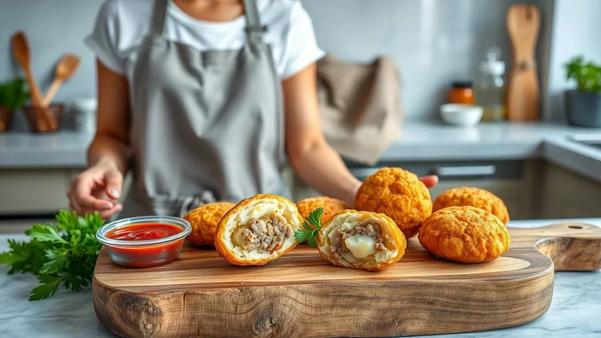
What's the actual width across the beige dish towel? 1.0 feet
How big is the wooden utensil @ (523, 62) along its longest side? 1.2 feet
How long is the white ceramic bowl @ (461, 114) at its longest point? 0.4 feet
